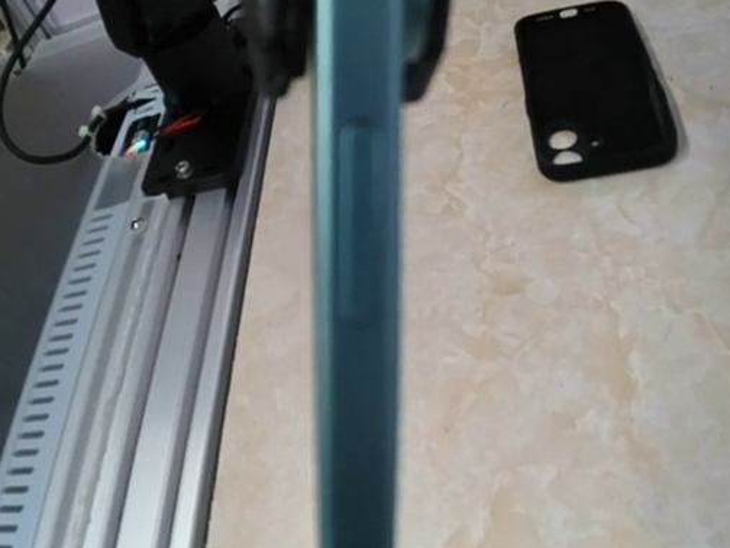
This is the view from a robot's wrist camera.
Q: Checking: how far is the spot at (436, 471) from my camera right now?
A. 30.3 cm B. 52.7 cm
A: A.
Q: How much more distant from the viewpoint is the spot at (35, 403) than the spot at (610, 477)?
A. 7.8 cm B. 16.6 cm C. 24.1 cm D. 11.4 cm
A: D.
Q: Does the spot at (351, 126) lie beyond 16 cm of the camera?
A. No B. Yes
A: A.
